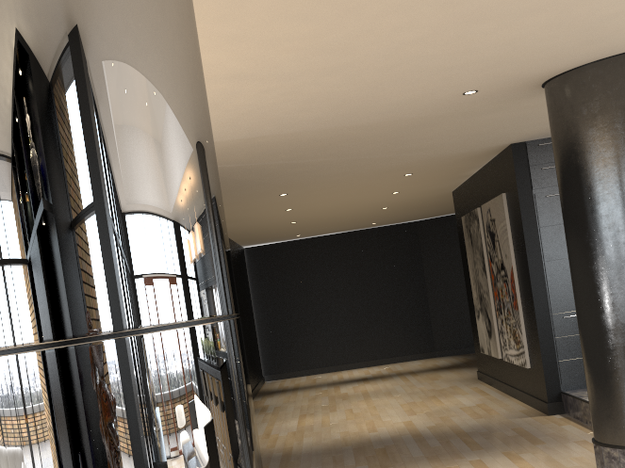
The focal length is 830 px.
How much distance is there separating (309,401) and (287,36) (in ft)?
29.1

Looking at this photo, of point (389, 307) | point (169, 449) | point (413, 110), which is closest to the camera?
point (169, 449)

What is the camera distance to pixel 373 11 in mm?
3910

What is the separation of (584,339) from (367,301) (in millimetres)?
10855

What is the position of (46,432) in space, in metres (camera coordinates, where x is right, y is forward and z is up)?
(-0.28, 0.85, -0.21)

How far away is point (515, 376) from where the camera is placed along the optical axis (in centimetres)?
967

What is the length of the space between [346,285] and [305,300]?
86 centimetres

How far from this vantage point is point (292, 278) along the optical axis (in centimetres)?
1667

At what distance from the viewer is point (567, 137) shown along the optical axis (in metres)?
5.81

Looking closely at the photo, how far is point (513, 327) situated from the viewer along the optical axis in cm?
930

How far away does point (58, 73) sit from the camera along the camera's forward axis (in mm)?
912

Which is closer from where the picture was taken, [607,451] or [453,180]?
[607,451]

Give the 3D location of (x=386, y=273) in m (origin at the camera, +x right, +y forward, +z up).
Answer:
(1.47, 16.67, -0.80)

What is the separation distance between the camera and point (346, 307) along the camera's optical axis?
54.5 ft

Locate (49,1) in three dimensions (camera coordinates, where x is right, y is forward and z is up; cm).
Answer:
(-29, 92, 25)

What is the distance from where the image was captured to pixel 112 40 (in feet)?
3.18

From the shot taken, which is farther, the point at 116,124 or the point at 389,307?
the point at 389,307

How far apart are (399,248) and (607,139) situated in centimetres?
1117

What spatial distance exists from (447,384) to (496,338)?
74.5 inches

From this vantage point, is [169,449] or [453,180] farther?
[453,180]

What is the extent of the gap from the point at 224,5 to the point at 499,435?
5.41m

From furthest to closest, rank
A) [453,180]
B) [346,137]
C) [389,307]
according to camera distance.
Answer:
[389,307], [453,180], [346,137]

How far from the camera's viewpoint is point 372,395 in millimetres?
11852
